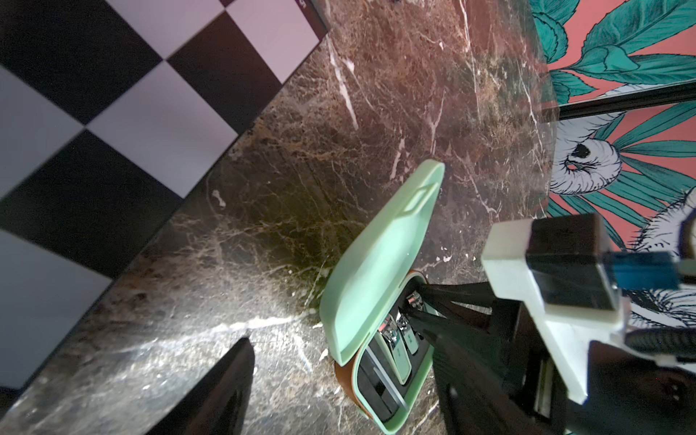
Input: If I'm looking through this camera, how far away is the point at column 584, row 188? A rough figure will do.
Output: 27 inches.
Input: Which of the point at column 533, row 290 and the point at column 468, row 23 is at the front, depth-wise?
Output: The point at column 533, row 290.
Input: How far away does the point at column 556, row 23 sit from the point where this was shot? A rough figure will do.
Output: 20 inches.
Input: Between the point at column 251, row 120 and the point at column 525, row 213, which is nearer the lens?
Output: The point at column 251, row 120.
